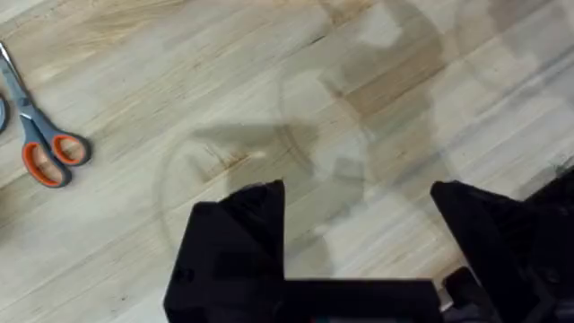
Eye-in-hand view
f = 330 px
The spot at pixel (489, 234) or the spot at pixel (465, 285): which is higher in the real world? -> the spot at pixel (489, 234)
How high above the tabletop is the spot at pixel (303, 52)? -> 0.0 cm
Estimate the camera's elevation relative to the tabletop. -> 47.2 cm
